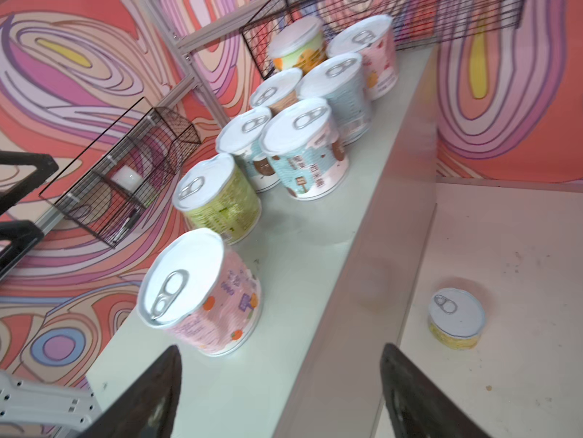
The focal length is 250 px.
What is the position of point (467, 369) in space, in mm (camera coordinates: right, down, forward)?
(277, 223, 407)

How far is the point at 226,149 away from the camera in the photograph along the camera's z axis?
0.27 m

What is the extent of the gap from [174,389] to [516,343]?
519 millimetres

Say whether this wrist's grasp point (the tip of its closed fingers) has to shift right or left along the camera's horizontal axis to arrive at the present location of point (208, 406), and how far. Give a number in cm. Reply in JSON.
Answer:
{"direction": "left", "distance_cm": 5.4}

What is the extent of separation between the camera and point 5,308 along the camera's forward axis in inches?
21.28

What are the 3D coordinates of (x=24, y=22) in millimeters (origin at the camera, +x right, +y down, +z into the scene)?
(-583, -403, 495)

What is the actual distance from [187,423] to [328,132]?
242 mm

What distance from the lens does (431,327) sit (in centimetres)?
43.6

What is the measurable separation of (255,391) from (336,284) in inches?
3.56

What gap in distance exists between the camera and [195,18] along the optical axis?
659 mm

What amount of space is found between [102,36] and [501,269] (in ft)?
3.38

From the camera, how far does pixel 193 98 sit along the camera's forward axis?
2.692 feet

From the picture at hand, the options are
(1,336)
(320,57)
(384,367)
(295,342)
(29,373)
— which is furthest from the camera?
(29,373)

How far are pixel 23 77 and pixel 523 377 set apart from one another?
3.513 feet

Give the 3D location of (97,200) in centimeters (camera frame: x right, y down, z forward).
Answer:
(-53.2, -4.9, 63.9)

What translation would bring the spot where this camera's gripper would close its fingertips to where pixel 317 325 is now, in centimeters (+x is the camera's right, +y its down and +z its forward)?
(2.5, 2.2, 8.4)

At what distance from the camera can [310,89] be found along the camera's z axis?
268mm

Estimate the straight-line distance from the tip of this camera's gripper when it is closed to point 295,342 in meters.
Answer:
0.09

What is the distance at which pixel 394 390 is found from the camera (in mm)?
87

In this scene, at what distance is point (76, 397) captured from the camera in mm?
411

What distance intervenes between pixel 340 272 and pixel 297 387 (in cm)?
8.1

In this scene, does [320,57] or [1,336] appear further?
[1,336]

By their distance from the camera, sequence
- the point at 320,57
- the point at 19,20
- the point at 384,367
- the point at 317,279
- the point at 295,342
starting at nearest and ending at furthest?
the point at 384,367, the point at 295,342, the point at 317,279, the point at 320,57, the point at 19,20

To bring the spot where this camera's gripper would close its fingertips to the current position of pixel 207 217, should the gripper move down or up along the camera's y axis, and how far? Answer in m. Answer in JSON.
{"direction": "up", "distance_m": 0.052}

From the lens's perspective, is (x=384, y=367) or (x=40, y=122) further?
(x=40, y=122)

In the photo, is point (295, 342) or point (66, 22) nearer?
point (295, 342)

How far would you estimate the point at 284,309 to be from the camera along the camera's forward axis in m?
0.20
